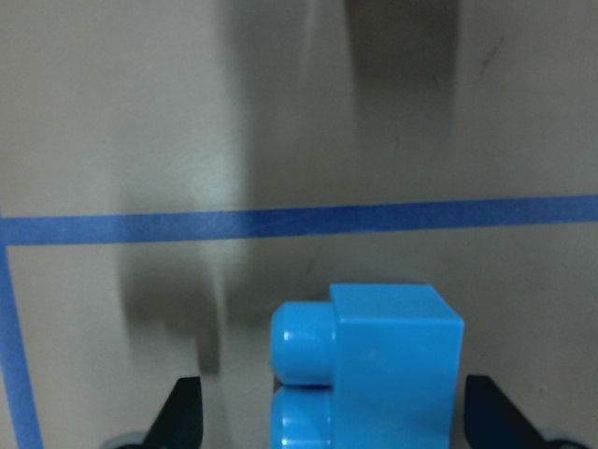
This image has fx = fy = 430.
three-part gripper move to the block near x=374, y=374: right 1 cm; up 2 cm; back 3 cm
